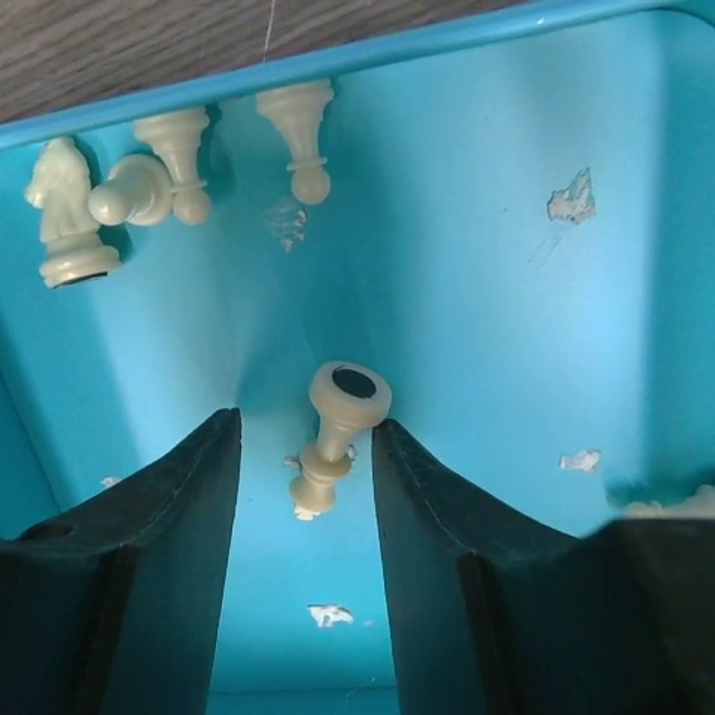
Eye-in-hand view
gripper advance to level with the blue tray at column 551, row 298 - 0.6 inches.
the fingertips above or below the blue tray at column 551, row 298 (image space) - Below.
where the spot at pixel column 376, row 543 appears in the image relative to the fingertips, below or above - Below.
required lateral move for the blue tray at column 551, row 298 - Right.
